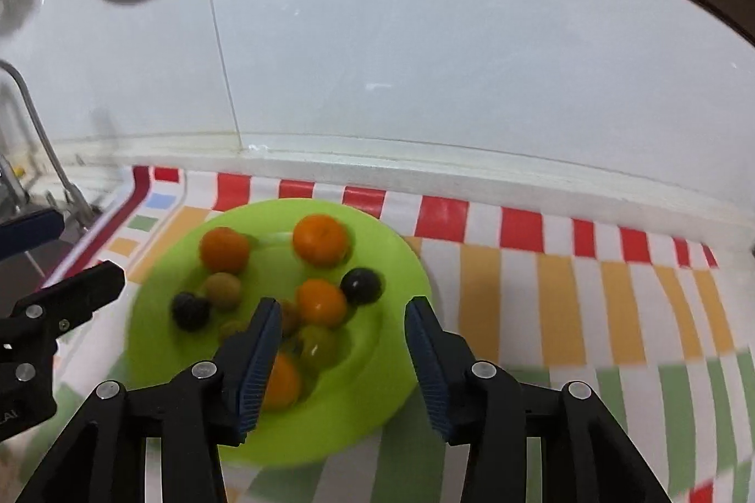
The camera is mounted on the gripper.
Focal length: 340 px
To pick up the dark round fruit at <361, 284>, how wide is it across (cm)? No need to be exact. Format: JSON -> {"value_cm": 3}
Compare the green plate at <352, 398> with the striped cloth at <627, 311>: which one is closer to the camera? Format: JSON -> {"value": "green plate"}
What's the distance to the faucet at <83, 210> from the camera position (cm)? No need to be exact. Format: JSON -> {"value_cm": 33}
